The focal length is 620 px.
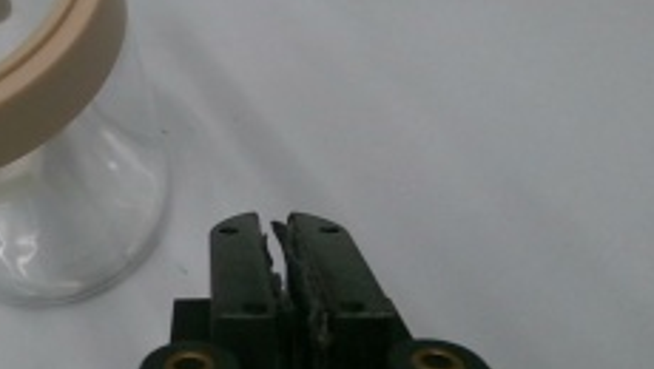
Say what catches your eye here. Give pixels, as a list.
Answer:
- jar [32,214]

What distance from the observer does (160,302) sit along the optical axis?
0.18 m

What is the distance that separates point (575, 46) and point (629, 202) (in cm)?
6.3

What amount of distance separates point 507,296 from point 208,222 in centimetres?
9.3

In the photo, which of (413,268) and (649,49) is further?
(649,49)

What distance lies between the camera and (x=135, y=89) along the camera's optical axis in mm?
223

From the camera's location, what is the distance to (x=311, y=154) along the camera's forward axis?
213 mm

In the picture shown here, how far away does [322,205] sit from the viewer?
0.20 metres

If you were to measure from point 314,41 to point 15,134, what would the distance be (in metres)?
0.14

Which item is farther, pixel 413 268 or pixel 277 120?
pixel 277 120

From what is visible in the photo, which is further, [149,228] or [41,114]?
[149,228]

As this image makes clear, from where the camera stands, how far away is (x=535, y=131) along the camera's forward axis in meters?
0.22

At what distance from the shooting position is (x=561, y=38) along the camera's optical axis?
242mm

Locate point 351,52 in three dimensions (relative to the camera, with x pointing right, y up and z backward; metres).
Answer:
(0.008, 0.048, -0.236)

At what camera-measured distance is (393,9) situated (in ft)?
0.81

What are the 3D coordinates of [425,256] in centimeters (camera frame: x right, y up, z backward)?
(2.9, -2.2, -19.6)

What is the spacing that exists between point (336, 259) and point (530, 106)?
15.6cm

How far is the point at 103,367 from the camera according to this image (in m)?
0.17
